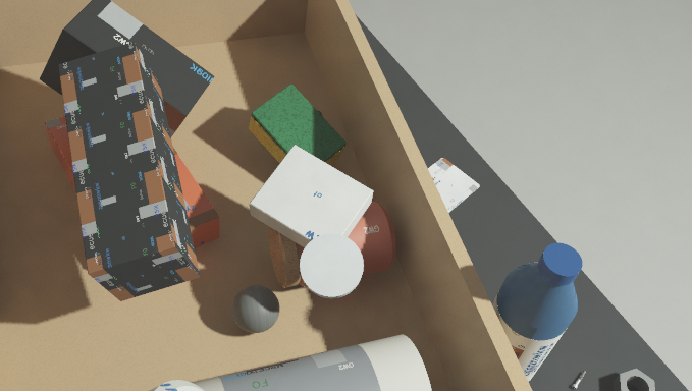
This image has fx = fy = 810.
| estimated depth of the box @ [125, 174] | 0.622m |
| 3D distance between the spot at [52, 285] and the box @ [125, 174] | 0.178m |
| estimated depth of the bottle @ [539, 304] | 0.620m |
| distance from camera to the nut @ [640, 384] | 0.740m |
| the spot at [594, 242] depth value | 1.933m |
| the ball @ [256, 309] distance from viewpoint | 0.699m |
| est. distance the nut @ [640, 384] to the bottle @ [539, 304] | 0.192m |
